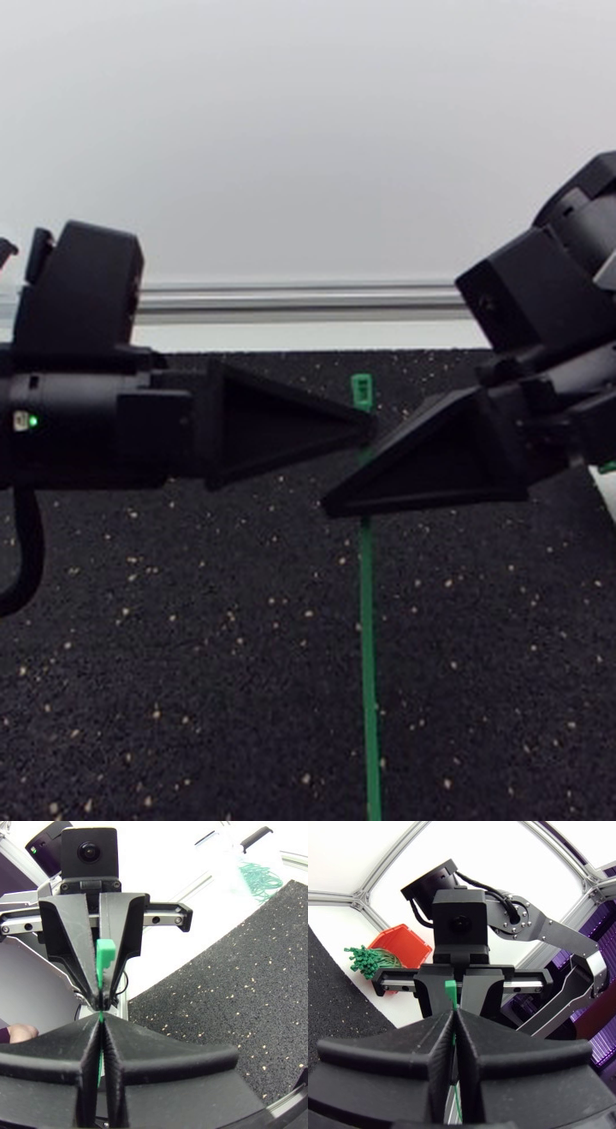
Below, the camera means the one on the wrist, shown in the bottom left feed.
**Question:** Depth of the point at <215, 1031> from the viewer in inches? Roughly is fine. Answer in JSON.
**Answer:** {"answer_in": 13}

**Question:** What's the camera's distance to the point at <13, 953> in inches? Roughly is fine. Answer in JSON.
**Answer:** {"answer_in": 58}

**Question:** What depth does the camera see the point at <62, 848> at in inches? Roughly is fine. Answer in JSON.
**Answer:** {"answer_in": 5}

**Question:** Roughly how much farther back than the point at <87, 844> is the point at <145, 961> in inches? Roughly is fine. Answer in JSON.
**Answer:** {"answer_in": 20}

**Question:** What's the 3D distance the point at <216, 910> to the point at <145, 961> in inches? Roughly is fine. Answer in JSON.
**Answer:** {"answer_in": 11}

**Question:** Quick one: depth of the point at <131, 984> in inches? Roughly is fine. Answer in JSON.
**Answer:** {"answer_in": 24}

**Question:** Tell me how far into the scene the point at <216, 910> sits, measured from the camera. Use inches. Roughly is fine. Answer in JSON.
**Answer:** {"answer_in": 22}

